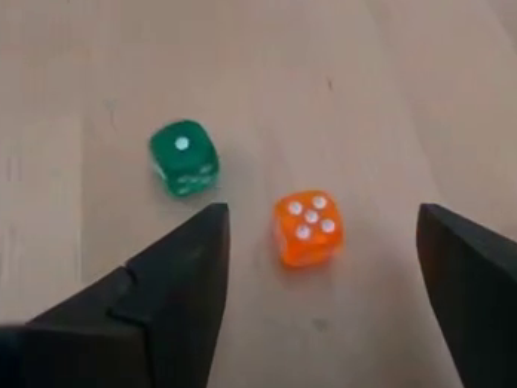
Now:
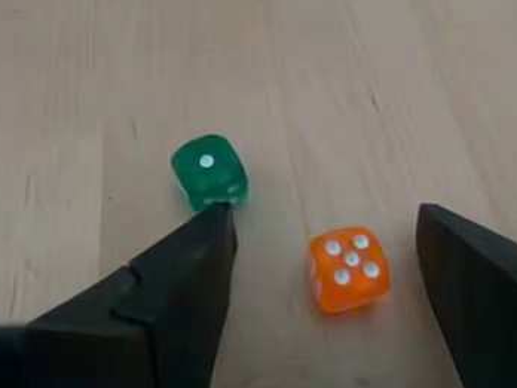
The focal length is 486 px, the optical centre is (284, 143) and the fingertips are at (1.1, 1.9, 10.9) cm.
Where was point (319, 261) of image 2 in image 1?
[283, 220]
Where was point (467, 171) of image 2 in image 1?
[412, 150]
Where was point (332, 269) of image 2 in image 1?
[294, 227]
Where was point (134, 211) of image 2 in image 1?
[113, 191]
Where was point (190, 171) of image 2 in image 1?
[167, 153]
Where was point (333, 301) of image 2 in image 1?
[295, 254]
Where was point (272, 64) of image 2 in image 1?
[241, 57]
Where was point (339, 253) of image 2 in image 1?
[300, 212]
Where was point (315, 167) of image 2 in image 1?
[280, 146]
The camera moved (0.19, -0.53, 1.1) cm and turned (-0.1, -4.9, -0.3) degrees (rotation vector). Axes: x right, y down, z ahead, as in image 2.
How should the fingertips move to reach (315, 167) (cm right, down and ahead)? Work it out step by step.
Same point in image 1: (280, 146)
Lens distortion: small
With the camera's turn undone = (280, 146) rotated by (0.1, 4.9, 0.3) degrees = (322, 145)
Parallax in y = 145 - 167 = -22 px
Pixels from centre = 145 - 143 = 2 px
Depth = (focal length × move down - pixels from centre × move ahead) / parallax = (486 × (-0.53) - 2 × 1.1) / (-22) = (-257.58 - 2.2) / (-22) = -259.78 / (-22) = 11.8 cm
Right of the camera = (x - centre x) × depth / focal length = (315 - 284) × 11.8 / 486 = 0.8 cm
Down from the camera = (y - centre y) × depth / focal length = (167 - 143) × 11.8 / 486 = 0.6 cm
From the fingertips = (right, down, depth) - fingertips = (0.8, 0.6, 11.8) - (1.1, 1.9, 10.9) = (-0.3, -1.3, 0.9) cm
Between the fingers? maybe
